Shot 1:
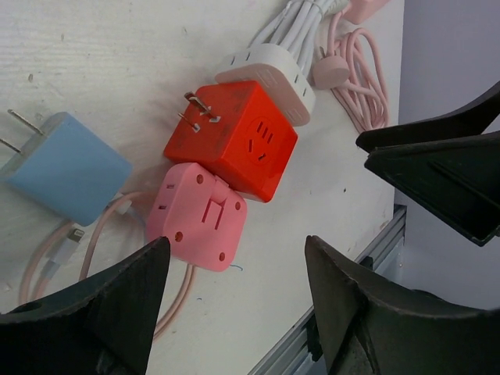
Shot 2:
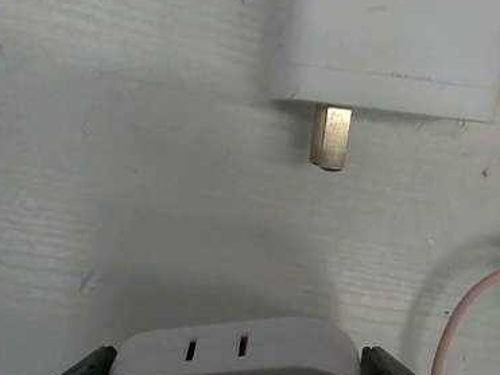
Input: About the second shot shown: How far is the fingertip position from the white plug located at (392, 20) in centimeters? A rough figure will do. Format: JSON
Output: {"answer_cm": 9}
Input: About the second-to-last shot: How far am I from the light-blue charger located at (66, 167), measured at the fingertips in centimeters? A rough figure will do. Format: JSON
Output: {"answer_cm": 9}
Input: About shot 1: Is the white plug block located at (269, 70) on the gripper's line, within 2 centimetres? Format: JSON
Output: {"answer": false}
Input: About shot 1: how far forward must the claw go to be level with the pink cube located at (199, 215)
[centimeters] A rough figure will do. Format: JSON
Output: {"answer_cm": 3}
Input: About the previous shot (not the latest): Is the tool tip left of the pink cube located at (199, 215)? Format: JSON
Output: {"answer": false}
